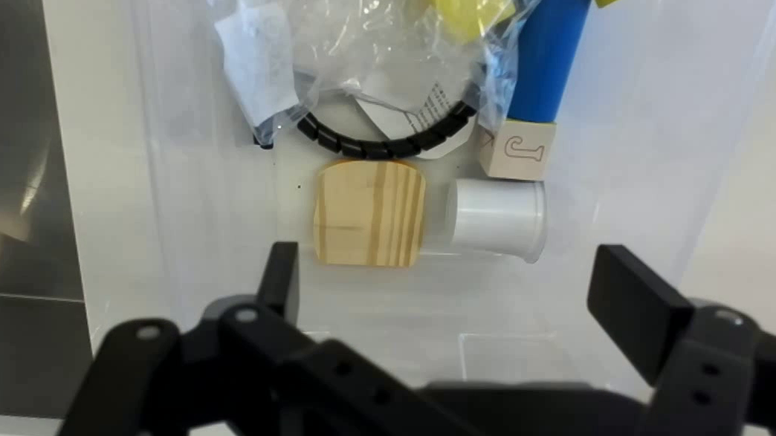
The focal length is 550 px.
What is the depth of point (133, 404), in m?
0.088
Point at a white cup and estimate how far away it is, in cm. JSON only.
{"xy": [496, 208], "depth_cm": 29.1}
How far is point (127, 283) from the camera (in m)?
0.358
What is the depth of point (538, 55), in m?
0.261
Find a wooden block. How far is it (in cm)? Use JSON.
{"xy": [371, 192], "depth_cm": 32.3}
